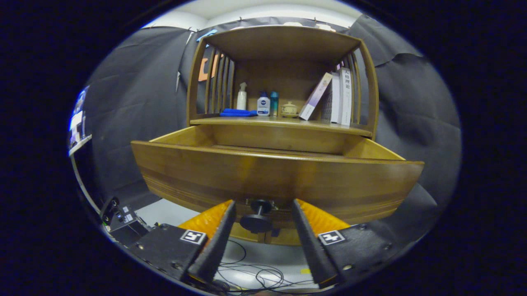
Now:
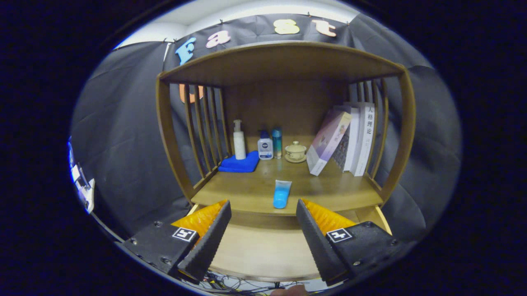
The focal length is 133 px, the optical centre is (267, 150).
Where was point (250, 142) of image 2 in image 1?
[251, 103]
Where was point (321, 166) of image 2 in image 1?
[310, 110]
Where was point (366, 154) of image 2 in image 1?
[348, 105]
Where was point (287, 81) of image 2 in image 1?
[286, 60]
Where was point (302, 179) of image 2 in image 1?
[292, 120]
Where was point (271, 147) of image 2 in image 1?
[268, 105]
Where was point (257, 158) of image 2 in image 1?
[255, 113]
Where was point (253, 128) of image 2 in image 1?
[255, 92]
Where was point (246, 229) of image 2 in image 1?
hidden
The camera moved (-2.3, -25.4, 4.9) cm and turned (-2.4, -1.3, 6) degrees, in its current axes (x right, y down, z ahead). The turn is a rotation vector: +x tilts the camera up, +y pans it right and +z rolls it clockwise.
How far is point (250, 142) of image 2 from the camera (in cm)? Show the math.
Match in image 1: (251, 103)
Lens distortion: too large to triangulate
Depth by eye ≈ 58.4 cm
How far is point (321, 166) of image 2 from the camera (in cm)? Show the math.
Match in image 1: (310, 110)
Lens distortion: too large to triangulate
Depth by eye ≈ 38.8 cm
